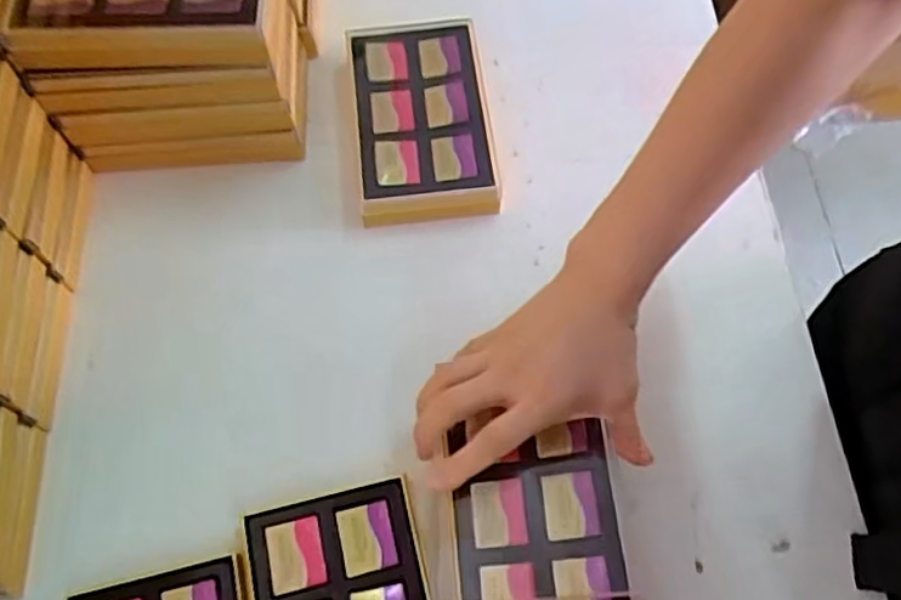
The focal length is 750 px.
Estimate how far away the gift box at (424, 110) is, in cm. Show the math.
Edges: (412, 26), (432, 221)
Physical span ≈ 15.3 cm
Span in pixels = sqrt((432 - 412)^2 + (221 - 26)^2) = 196 px
Distance from the camera = focal length * physical span / span in pixels = 750 * 15.3 / 196 = 58.5 cm
